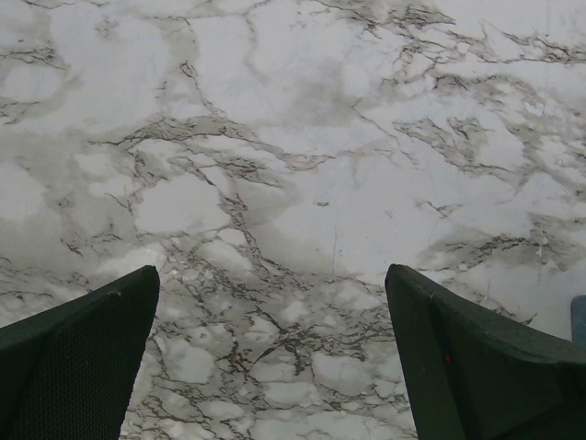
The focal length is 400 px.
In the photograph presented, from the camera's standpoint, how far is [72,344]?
89mm

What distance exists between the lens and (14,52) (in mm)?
258

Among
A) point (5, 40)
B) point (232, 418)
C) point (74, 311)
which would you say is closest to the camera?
point (74, 311)

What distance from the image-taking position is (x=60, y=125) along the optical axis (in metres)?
0.254

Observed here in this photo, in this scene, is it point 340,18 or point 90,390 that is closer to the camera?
point 90,390

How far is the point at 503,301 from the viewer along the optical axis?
0.271m

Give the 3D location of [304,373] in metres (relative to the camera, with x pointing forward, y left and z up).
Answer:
(0.246, -0.007, -0.095)

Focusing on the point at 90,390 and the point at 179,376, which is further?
the point at 179,376

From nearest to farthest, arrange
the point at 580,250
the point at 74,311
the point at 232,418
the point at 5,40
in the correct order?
the point at 74,311 < the point at 232,418 < the point at 5,40 < the point at 580,250

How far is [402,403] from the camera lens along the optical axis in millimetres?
251

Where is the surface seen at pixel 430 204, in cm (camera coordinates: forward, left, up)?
(27.6, -9.6, 1.0)

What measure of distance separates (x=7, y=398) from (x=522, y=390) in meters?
0.088

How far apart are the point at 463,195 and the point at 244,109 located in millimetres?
164

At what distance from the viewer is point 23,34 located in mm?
261

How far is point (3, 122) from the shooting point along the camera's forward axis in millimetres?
250

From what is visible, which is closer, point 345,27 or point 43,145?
point 43,145

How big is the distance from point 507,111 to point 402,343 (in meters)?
0.237

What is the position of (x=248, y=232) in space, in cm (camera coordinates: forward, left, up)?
(25.7, 2.8, -0.8)

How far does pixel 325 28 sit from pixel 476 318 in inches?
10.02

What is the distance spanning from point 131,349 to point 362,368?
169 mm

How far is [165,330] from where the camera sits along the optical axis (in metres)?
0.240

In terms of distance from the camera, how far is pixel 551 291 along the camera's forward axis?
0.907ft

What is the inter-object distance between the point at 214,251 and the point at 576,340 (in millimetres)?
250
